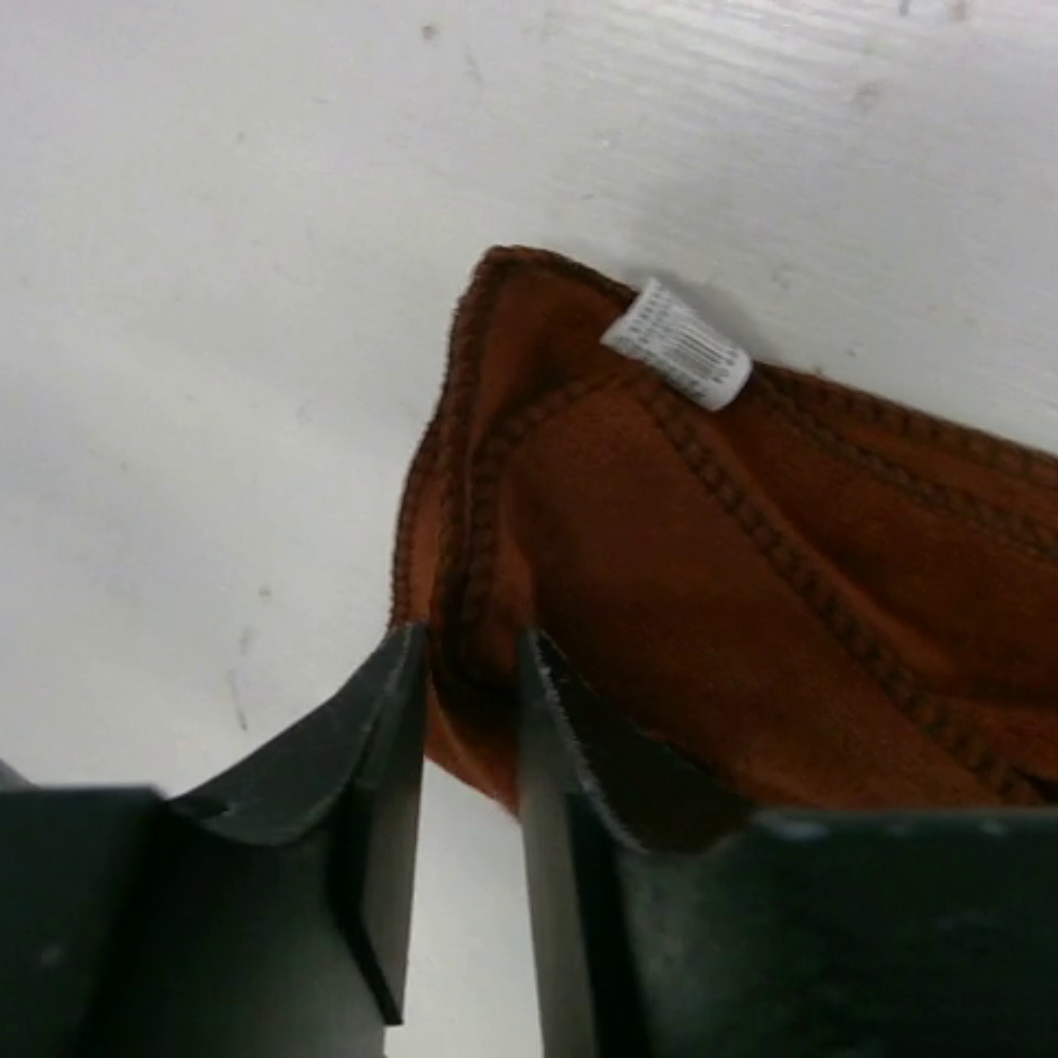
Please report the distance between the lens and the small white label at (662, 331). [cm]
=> 15.2 centimeters
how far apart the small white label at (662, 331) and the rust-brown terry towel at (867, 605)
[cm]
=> 6.1 centimeters
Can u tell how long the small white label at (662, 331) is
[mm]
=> 24 millimeters
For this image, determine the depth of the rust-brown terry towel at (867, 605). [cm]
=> 15.3 centimeters
